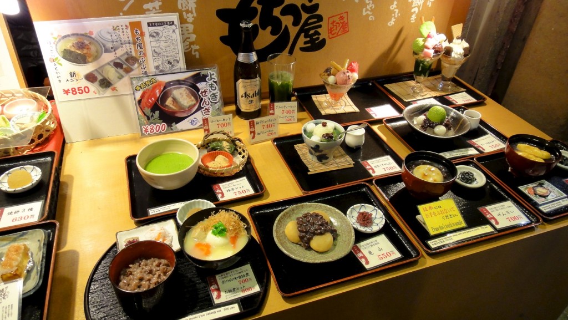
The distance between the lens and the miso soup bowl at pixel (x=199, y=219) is 906 millimetres.
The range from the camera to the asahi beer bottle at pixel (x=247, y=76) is 1244 millimetres.
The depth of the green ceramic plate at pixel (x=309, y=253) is 913 millimetres.
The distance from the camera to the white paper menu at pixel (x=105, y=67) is 1142 millimetres.
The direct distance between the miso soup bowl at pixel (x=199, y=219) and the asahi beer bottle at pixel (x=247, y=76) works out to 485 millimetres.
